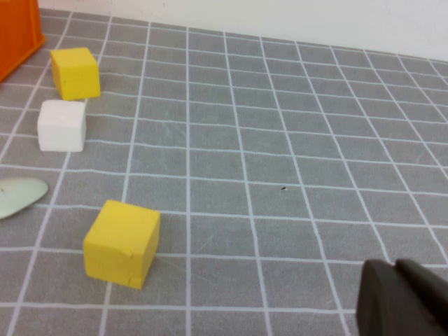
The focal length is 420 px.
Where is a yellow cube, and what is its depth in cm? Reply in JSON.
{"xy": [120, 244], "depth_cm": 24.4}
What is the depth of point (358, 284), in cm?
29.3
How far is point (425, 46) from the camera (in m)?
0.60
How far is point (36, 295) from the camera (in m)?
0.25
